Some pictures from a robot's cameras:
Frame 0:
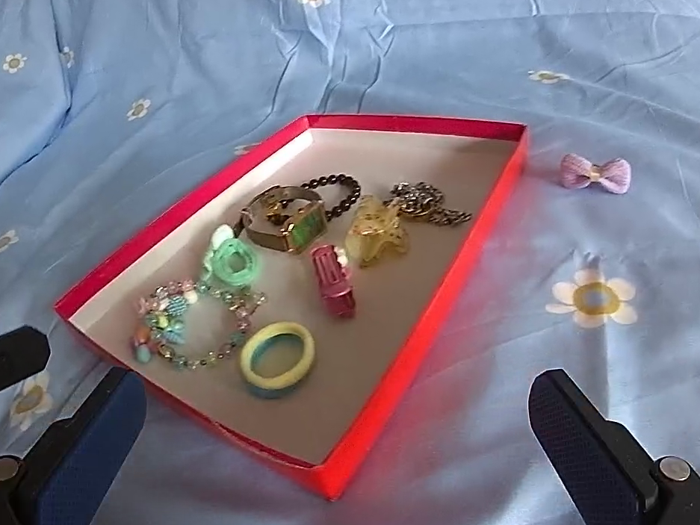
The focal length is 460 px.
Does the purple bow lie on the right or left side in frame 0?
right
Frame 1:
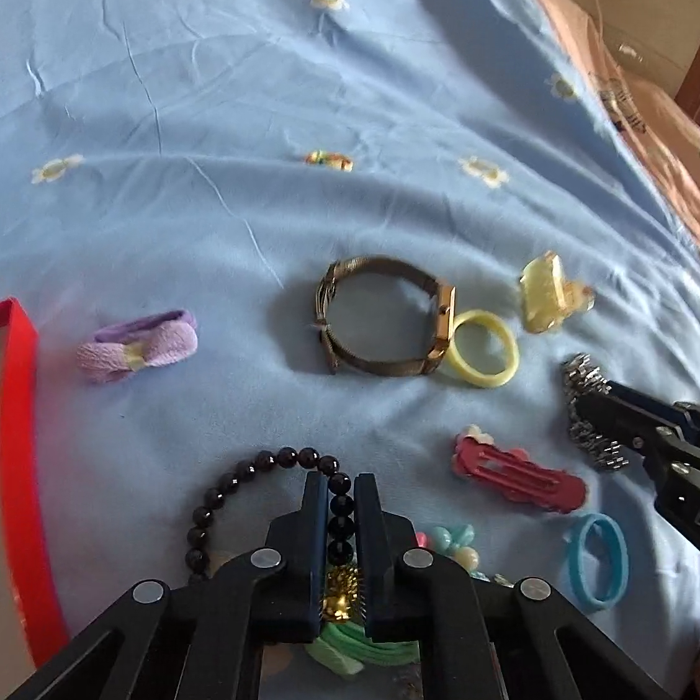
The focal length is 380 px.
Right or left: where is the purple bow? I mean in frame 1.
left
